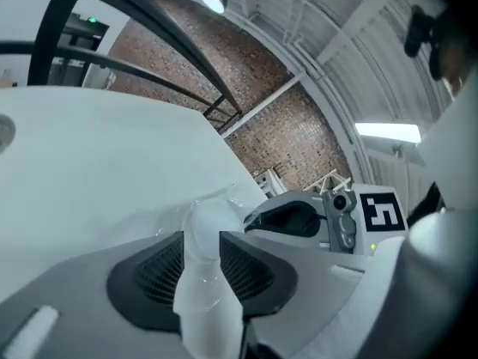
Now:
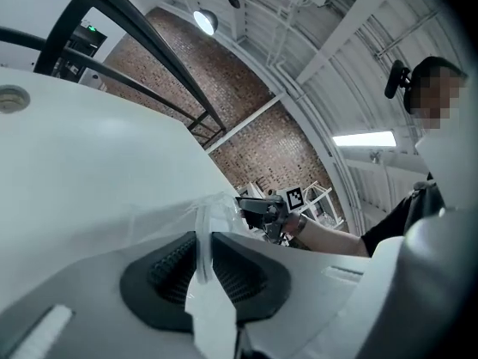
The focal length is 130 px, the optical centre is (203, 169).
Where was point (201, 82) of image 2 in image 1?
[213, 63]
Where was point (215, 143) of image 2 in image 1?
[231, 127]
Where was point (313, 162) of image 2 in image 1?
[333, 149]
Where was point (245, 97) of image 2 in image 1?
[262, 77]
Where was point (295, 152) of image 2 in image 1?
[315, 137]
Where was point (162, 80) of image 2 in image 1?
[172, 63]
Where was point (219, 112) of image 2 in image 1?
[234, 94]
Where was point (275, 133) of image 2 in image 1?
[295, 116]
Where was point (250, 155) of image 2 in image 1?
[267, 139]
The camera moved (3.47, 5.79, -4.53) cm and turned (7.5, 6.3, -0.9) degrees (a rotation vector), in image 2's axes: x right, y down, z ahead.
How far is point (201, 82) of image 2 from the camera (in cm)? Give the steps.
Same point in image 1: (213, 63)
Lens distortion: too large to triangulate
Depth by eye ≈ 294.6 cm
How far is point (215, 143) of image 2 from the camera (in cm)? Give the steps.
Same point in image 1: (231, 127)
Lens distortion: small
Corrected for the turn = (231, 127) rotated by (-7.5, -6.3, 0.9) degrees = (216, 146)
Shift in y = 146 - 143 = 3 px, too small to triangulate
Depth by eye ≈ 297.6 cm
